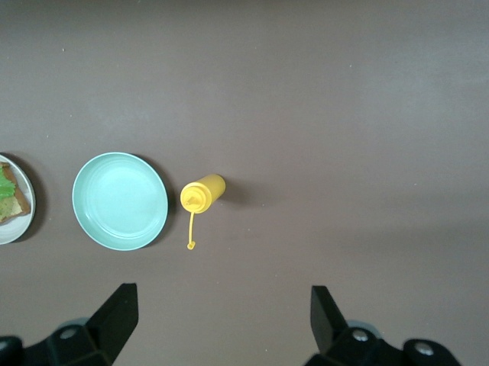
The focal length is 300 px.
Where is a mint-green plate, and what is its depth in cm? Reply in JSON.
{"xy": [119, 192], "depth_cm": 59.5}
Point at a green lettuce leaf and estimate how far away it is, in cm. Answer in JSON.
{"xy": [8, 187], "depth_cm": 59.8}
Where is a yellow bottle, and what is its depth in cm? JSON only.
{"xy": [201, 194], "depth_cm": 43.3}
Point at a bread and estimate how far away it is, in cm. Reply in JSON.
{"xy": [14, 206], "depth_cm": 60.9}
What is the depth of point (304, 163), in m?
0.552
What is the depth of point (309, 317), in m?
0.598
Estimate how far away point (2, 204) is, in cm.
60.4
